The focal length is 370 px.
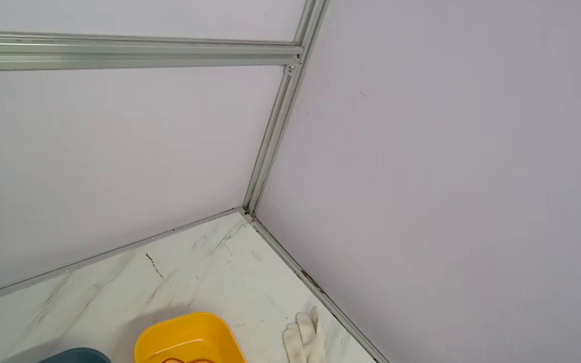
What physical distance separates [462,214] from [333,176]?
0.879 ft

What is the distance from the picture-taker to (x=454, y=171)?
657mm

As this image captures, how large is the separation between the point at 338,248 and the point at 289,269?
121 mm

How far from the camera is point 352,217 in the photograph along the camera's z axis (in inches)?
31.95

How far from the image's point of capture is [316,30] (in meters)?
0.786

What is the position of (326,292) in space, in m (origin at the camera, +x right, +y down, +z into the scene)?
(0.083, 0.257, 0.893)

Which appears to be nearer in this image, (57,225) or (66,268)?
(57,225)

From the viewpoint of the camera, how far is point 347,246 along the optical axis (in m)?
0.833

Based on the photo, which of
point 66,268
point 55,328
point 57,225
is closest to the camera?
point 55,328

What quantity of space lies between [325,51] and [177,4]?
318mm

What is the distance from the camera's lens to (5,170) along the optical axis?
1.655ft

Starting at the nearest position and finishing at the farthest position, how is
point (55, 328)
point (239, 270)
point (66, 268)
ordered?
point (55, 328) → point (66, 268) → point (239, 270)

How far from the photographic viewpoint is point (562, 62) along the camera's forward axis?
0.544 metres

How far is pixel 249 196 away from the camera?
0.991 metres

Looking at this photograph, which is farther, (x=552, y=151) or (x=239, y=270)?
(x=239, y=270)

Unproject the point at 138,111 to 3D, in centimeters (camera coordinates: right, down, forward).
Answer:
(-25.5, -10.6, 61.5)

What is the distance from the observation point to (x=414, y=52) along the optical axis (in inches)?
26.34

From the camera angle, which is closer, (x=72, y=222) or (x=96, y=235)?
(x=72, y=222)

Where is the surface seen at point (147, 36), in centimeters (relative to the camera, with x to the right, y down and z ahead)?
(-21.2, -19.4, 55.2)

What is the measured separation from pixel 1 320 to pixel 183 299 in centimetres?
29.8

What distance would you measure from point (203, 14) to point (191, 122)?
18.5 centimetres

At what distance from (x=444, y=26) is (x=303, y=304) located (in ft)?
1.780

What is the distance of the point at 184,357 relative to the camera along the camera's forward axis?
596mm
